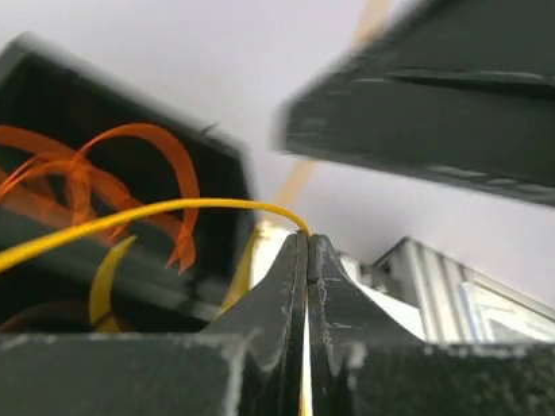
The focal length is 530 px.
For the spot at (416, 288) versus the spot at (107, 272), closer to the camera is the spot at (107, 272).
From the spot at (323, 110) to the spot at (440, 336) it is 37 centimeters.
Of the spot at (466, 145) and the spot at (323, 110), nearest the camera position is the spot at (466, 145).
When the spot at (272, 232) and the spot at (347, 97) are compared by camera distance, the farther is the spot at (272, 232).
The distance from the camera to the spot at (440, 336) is 45 centimeters.
